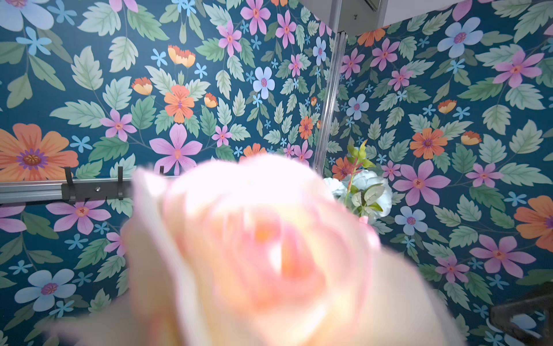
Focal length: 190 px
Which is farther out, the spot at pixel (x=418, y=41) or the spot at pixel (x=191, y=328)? the spot at pixel (x=418, y=41)
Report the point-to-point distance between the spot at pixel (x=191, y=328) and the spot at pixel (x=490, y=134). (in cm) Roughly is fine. about 77 cm
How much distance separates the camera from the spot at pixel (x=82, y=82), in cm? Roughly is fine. about 37 cm
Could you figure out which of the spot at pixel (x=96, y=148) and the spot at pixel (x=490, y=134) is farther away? the spot at pixel (x=490, y=134)
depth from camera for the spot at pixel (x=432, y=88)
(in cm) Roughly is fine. about 59 cm
